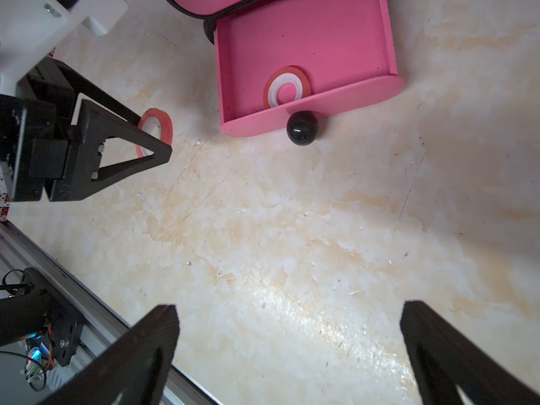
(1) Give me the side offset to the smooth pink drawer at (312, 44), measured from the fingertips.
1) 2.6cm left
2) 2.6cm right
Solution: 2
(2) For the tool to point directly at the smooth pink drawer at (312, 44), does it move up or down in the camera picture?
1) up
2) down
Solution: 1
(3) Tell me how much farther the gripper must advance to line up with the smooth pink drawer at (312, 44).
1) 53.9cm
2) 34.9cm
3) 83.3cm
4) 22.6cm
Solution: 4
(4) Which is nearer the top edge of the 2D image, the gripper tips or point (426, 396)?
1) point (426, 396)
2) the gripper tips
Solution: 2
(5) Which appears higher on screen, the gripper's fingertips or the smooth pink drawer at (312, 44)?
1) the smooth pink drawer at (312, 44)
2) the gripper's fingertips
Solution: 1
